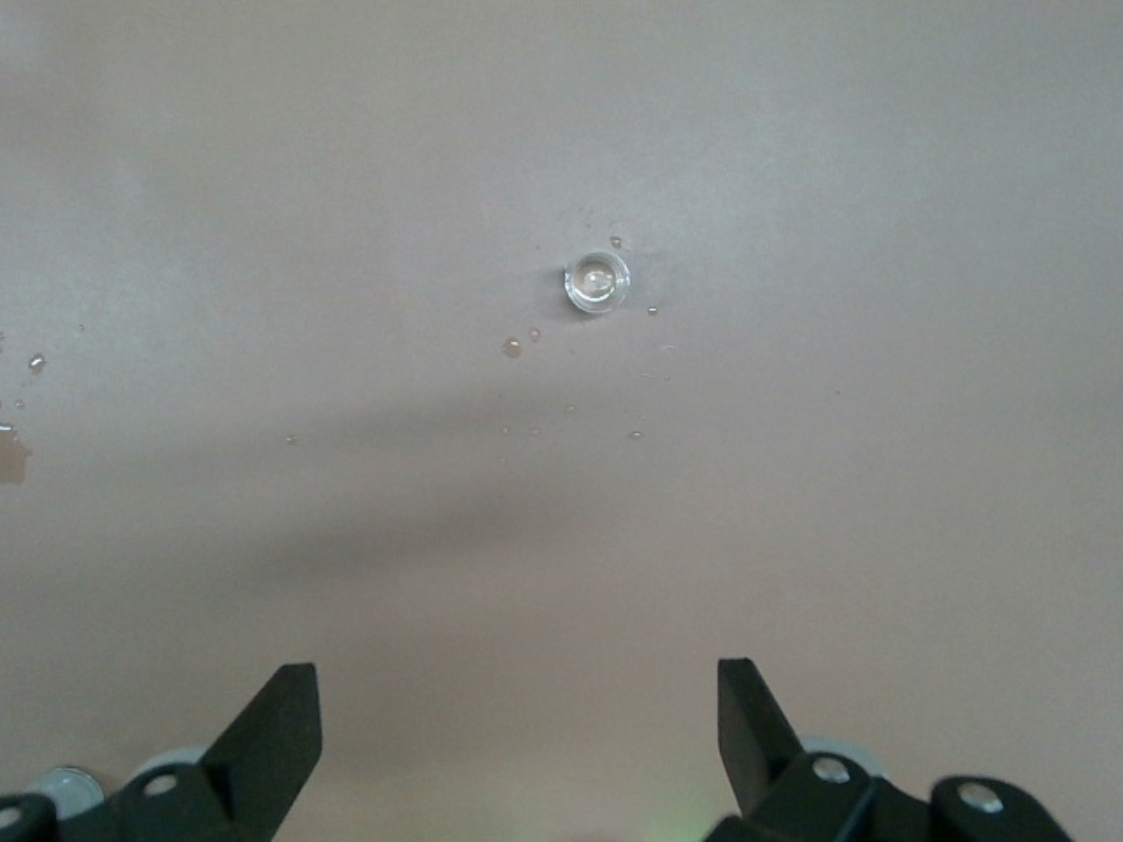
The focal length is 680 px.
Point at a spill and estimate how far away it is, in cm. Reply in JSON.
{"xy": [13, 455], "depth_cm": 61.7}
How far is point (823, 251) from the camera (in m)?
0.590
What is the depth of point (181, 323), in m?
0.596
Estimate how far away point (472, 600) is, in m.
0.647
